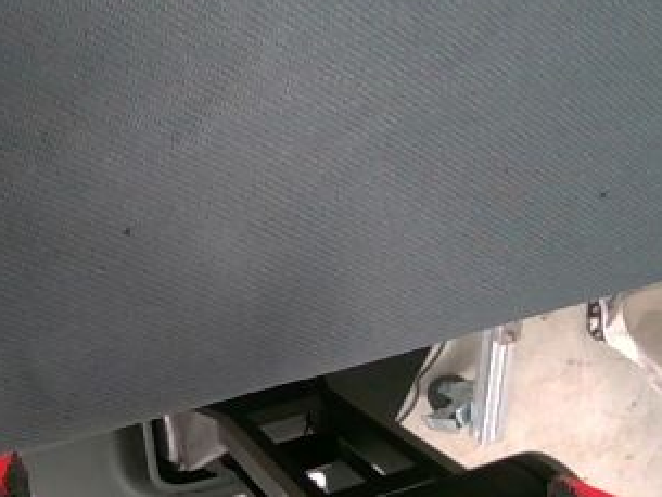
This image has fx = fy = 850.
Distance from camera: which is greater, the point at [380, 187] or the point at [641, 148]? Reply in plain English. The point at [641, 148] is further.
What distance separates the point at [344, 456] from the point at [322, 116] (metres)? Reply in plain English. Straight line: 0.604m.
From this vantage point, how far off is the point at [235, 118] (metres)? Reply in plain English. Maybe 0.148m.
